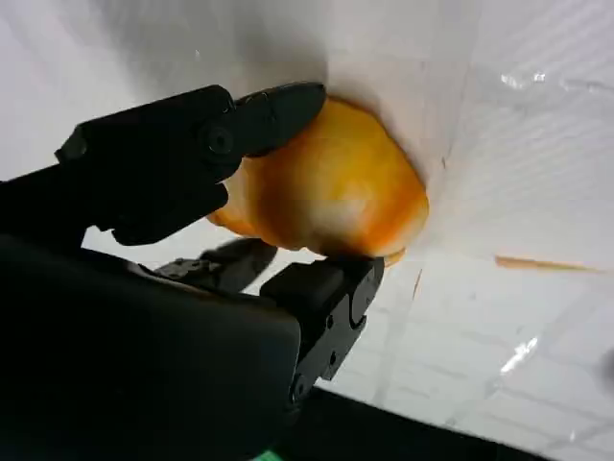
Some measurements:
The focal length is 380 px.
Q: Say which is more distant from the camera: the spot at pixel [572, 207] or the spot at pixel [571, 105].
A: spot at pixel [572, 207]
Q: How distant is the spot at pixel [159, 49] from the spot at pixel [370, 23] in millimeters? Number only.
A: 96
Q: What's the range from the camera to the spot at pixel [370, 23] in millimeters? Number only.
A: 125
